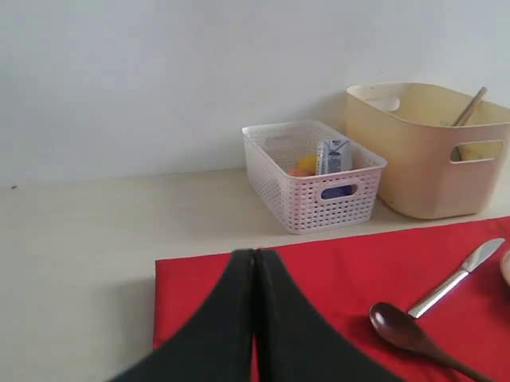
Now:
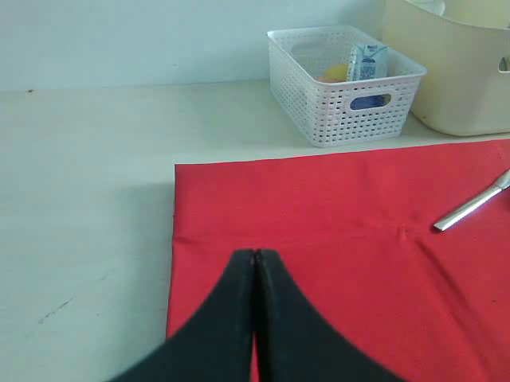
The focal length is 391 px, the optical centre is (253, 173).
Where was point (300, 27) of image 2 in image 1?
[272, 123]
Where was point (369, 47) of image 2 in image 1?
[334, 141]
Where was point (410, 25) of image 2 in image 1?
[369, 122]
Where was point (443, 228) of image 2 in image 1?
[417, 316]
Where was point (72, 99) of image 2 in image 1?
[54, 195]
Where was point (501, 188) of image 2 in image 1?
[468, 271]
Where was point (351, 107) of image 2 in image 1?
[322, 197]
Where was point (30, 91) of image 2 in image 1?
[14, 187]
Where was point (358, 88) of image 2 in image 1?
[327, 180]
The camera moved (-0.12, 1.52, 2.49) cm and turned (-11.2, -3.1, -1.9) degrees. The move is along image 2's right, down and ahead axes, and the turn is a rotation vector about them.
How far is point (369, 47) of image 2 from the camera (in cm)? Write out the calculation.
Same point in image 1: (334, 141)
Lens distortion: small
With the camera's turn undone = (334, 141) rotated by (11.2, 3.1, 1.9) degrees = (362, 64)
Parallax in y = 64 - 47 = 17 px
Pixels from centre = 64 - 173 = -109 px
Depth = (focal length · move down - pixels from centre · move ahead) / parallax = (391 · 1.52 - (-109) · 2.49) / 17 = (594.32 - (-271.41)) / 17 = 865.73 / 17 = 50.9 cm
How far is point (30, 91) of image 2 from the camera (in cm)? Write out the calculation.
Same point in image 1: (14, 187)
Lens distortion: small
With the camera's turn undone = (14, 187) rotated by (11.2, 3.1, 1.9) degrees = (40, 103)
Parallax in y = 103 - 91 = 12 px
Pixels from centre = 103 - 173 = -70 px
Depth = (focal length · move down - pixels from centre · move ahead) / parallax = (391 · 1.52 - (-70) · 2.49) / 12 = (594.32 - (-174.3)) / 12 = 768.62 / 12 = 64.1 cm
